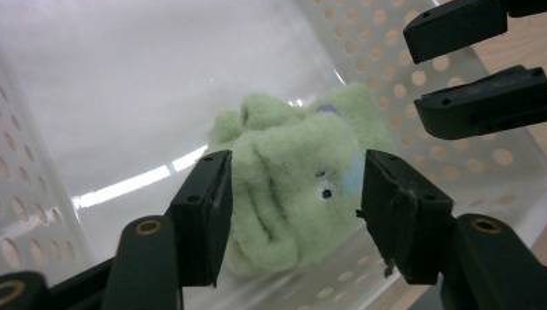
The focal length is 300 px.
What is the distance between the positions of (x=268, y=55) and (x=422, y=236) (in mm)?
173

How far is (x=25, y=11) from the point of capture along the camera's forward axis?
0.164 metres

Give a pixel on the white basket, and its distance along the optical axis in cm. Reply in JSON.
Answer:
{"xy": [26, 185], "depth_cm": 11.6}

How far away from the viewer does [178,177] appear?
166mm

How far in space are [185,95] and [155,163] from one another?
4.6cm

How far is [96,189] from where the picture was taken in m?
0.150

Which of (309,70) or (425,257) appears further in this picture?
(309,70)

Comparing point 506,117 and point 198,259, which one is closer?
point 198,259

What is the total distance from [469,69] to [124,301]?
177 millimetres

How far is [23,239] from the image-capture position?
0.096 meters

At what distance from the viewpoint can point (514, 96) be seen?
10.1 cm

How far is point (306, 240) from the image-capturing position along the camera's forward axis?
0.131 m

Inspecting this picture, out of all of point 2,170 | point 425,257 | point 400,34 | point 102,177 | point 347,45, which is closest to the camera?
point 425,257

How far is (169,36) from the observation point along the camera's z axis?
18.9 cm

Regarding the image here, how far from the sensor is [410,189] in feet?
0.229

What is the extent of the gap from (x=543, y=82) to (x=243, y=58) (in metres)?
0.159

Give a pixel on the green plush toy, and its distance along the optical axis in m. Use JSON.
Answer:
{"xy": [294, 192], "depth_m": 0.125}

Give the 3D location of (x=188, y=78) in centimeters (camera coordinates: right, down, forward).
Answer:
(-5.3, -4.7, 18.5)

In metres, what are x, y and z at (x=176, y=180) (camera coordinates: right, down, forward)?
(-0.054, 0.014, 0.165)
